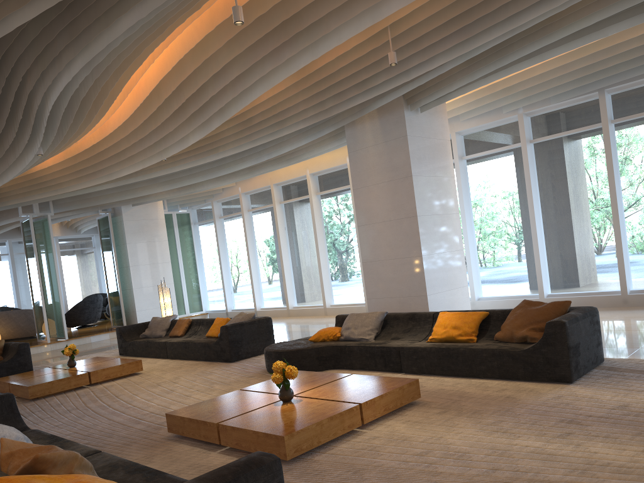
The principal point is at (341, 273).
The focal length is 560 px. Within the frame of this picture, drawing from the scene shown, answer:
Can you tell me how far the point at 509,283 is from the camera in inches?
417

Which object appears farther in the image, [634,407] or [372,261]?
[372,261]

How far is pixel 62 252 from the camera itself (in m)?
21.3

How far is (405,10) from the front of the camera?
605 cm

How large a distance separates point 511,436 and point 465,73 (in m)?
5.25

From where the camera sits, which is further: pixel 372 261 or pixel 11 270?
pixel 11 270

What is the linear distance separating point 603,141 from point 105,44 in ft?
25.3

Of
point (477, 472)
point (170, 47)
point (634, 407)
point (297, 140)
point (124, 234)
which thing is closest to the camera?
point (477, 472)

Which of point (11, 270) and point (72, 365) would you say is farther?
point (11, 270)

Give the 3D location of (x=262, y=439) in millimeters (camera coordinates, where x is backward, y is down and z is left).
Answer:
(-3992, 1190, 564)

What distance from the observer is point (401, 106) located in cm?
862

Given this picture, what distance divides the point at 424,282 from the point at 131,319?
994cm

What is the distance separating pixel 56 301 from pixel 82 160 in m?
5.06

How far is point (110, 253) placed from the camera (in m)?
15.5

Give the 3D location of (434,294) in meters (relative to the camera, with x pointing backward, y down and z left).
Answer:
(-8.84, 0.33, -1.48)

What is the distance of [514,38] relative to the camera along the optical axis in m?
6.61

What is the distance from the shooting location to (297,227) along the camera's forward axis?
1441 cm

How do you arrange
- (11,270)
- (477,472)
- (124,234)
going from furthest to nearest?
(11,270) > (124,234) > (477,472)

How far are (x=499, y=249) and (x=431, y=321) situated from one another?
450cm

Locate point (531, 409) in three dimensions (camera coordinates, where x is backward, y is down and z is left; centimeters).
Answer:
(-440, 107, -150)

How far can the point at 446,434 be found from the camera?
160 inches

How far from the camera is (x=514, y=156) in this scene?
10257 mm

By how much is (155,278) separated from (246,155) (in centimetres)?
613
